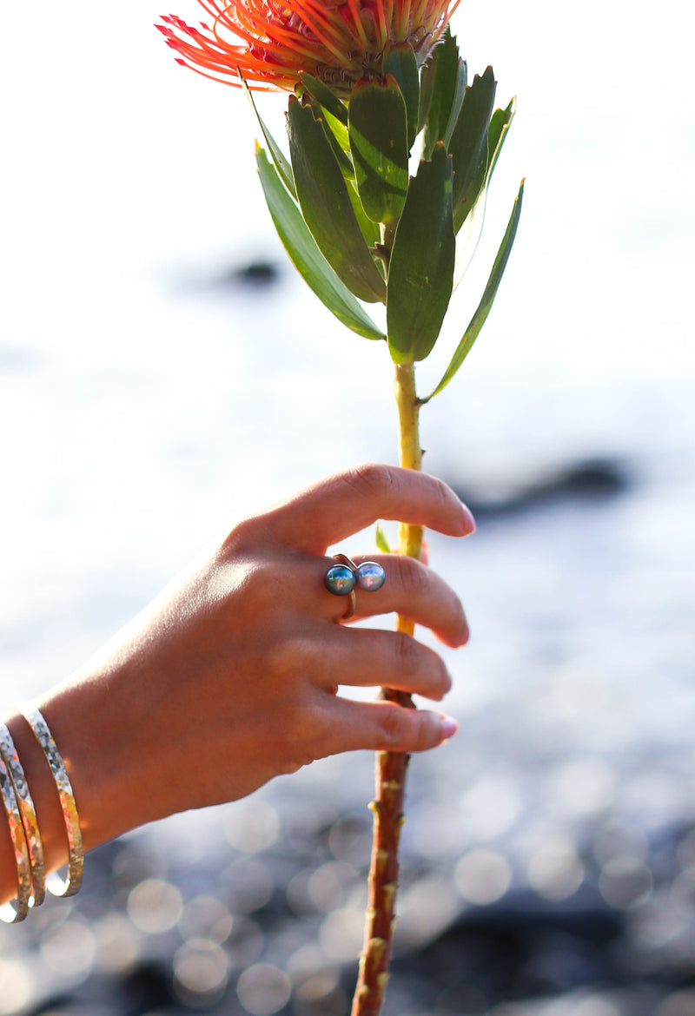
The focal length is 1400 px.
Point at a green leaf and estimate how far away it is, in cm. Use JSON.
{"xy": [485, 300], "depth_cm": 46.1}
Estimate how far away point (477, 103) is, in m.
0.450
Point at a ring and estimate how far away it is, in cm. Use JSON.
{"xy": [352, 578], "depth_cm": 46.1}
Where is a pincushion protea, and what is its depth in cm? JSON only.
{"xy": [372, 227], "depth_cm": 47.4}
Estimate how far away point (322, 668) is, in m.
0.463
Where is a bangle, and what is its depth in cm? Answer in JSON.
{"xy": [64, 804], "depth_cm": 45.0}
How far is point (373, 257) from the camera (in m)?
0.473
